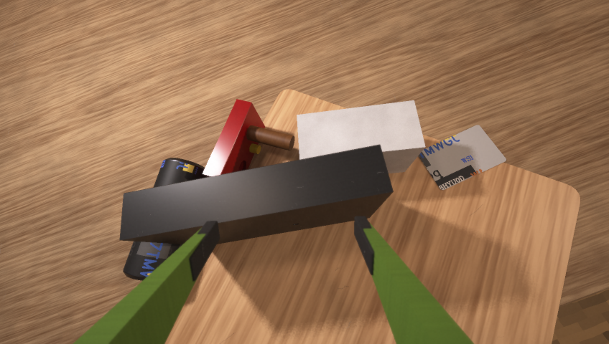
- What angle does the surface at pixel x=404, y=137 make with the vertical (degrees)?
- 90°.
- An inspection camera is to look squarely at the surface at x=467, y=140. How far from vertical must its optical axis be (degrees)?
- 0°.
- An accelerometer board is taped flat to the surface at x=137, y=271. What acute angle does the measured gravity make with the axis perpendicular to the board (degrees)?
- 8°.
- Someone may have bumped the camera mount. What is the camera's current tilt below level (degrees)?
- 71°.
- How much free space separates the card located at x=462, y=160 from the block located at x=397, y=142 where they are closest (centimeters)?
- 1.9 cm.
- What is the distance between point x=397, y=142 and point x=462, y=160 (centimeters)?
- 11.9 cm.
